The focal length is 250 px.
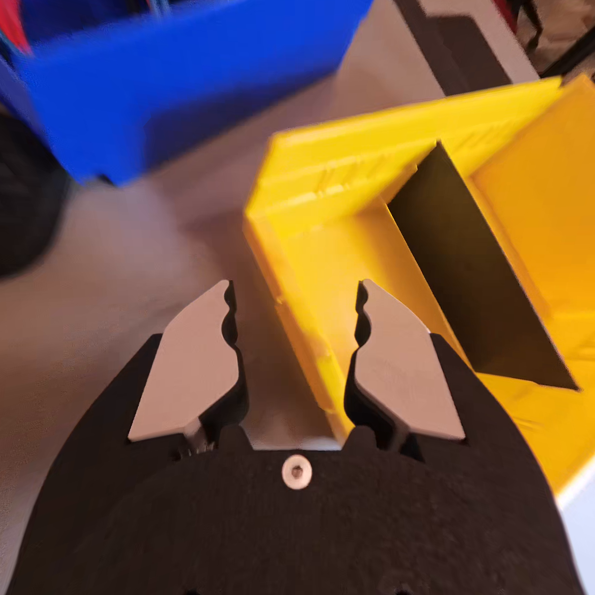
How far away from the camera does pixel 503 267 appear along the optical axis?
7.07 inches

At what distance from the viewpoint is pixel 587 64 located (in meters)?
1.93

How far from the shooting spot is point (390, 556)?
0.04 meters

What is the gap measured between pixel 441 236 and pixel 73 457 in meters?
0.25

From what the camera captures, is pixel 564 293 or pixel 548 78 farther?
pixel 548 78

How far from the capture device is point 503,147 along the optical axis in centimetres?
25.5

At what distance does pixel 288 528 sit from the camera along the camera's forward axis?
4.3 centimetres

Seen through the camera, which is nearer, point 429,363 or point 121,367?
point 429,363

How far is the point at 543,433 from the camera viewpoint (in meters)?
0.15

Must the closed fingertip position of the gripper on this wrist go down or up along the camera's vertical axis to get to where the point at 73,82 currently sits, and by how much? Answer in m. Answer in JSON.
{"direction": "up", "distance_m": 0.092}

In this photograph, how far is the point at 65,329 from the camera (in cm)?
16.9

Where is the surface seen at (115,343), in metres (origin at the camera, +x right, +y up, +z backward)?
(-0.127, -0.032, -0.174)

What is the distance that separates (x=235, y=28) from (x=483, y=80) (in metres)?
0.37

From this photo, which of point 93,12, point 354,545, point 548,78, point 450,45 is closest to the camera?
point 354,545

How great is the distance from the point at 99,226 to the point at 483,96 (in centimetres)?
28.3

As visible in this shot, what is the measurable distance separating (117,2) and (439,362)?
1.257 ft

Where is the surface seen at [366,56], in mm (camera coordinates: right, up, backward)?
(82, 286, -296)

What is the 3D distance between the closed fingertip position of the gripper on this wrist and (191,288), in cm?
9.6

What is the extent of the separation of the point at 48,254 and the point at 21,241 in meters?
0.02

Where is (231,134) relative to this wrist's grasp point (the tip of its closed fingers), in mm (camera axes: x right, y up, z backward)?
(-61, 143, -87)

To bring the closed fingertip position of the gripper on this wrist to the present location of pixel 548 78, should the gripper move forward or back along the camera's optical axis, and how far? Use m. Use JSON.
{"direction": "forward", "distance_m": 1.170}

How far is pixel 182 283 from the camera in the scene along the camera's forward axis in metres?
0.19

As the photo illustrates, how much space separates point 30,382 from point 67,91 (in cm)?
16.8

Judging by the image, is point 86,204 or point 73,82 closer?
point 73,82

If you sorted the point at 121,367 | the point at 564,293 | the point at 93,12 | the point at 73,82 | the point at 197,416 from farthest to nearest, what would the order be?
the point at 564,293
the point at 93,12
the point at 121,367
the point at 73,82
the point at 197,416

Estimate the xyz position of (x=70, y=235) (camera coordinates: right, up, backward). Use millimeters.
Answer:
(-165, 45, -182)

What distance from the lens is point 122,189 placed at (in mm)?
198
